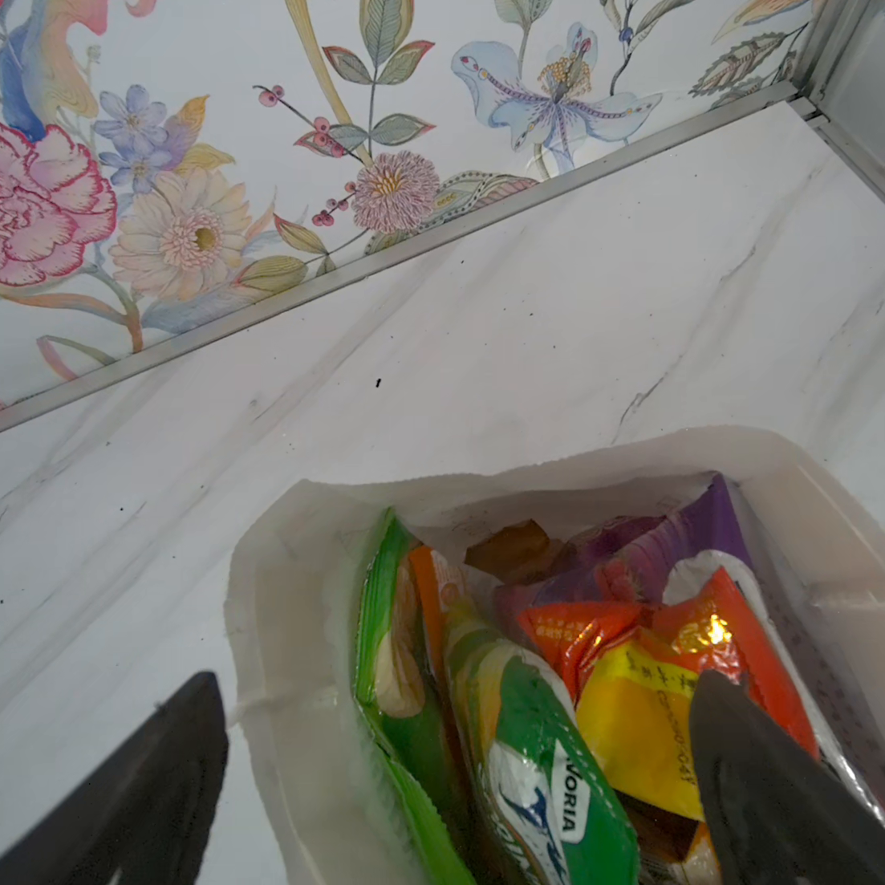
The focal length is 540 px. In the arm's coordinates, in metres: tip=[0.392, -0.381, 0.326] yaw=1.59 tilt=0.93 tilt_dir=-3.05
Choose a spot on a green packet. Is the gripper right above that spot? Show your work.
Green packet: pixel (394, 688)
Going straight down, the gripper lands at: (485, 694)
Error right in the image ~ -0.038 m
Error up in the image ~ 0.001 m
Image right, in the arm's axes = (cos(yaw), sin(yaw)) = (cos(1.59), sin(1.59)) = (-0.019, 1.000)
Image up, in the arm's axes = (-sin(yaw), cos(yaw)) = (-1.000, -0.019)
Move = error right * image right + error up * image up = -0.038 * (-0.019, 1.000) + 0.001 * (-1.000, -0.019) = (0.000, -0.038) m
Target = tip + move = (0.392, -0.381) + (0.000, -0.038) = (0.392, -0.419) m
Length of the move = sqrt(0.000**2 + (-0.038)**2) = 0.038 m
Lined up (within 0.02 m)? 0.038 >= 0.02, so no
